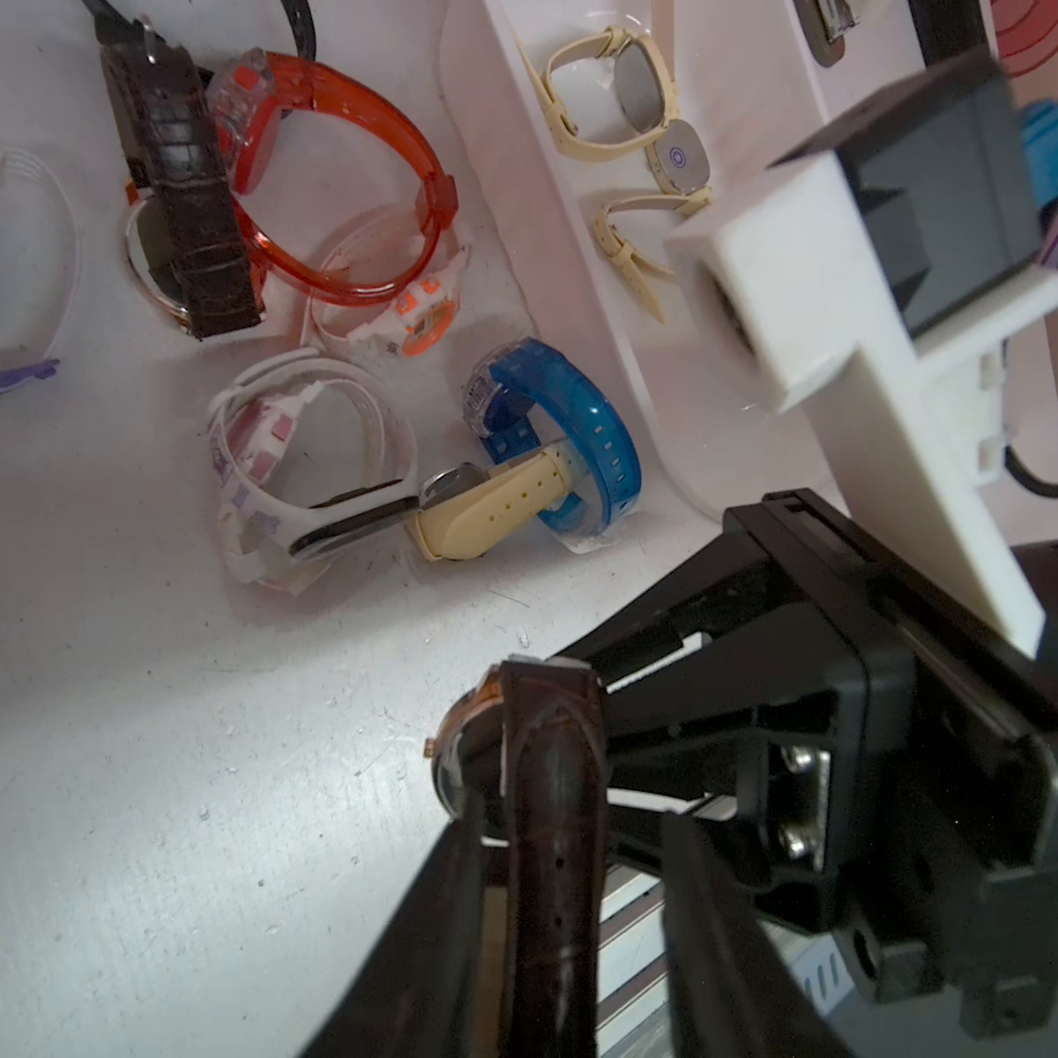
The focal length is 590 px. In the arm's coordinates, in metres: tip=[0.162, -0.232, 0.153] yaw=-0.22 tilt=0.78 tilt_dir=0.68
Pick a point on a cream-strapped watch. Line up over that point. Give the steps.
Cream-strapped watch: pixel (632, 262)
Spot straight below the gripper: (567, 855)
Gap right in the image ≈ 0.117 m
Gap up in the image ≈ 0.188 m
Image right, in the arm's axes = (cos(yaw), sin(yaw)) = (cos(-0.22), sin(-0.22)) = (0.976, -0.218)
Image up, in the arm's axes = (-sin(yaw), cos(yaw)) = (0.218, 0.976)
Move = gap right × image right + gap up × image up = 0.117 × (0.976, -0.218) + 0.188 × (0.218, 0.976) = (0.155, 0.158) m
Goal = tip + move = (0.162, -0.232) + (0.155, 0.158) = (0.317, -0.074) m
Length of the move = √(0.155² + 0.158²) = 0.221 m
Lined up already (within 0.02 m)? 0.221 ≥ 0.02, so no
